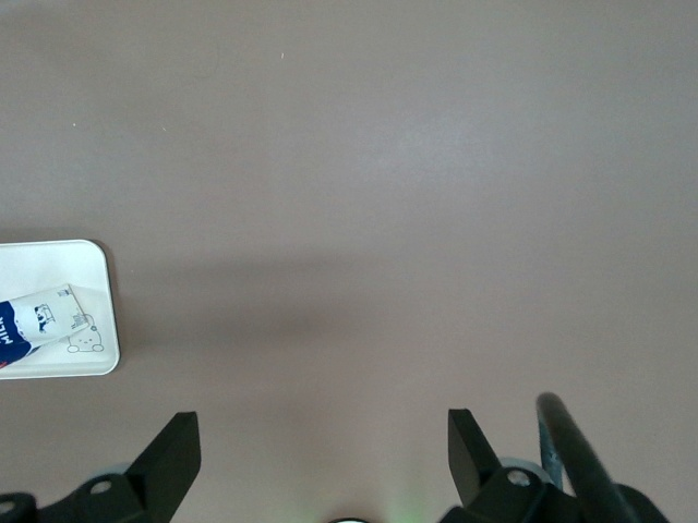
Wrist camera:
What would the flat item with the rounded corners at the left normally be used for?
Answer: Holding or carrying things.
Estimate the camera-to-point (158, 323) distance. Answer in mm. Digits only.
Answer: 668
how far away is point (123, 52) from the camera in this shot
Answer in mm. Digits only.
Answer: 603
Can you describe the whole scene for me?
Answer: Most of the view is a smooth, empty grey-brown surface with soft shadows and a faint shine. At the left, partly cut off, is a white tray with a cartoon animal drawn on it and a blue-and-white package lying on top. Dark gripper parts reach in from the bottom left and bottom right.
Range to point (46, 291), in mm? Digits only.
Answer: 618
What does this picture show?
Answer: A white tray with a blue-and-white package on it sits at the left edge of a plain grey-brown surface, with black gripper parts along the bottom.
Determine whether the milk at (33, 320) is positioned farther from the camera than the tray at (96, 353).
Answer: No.
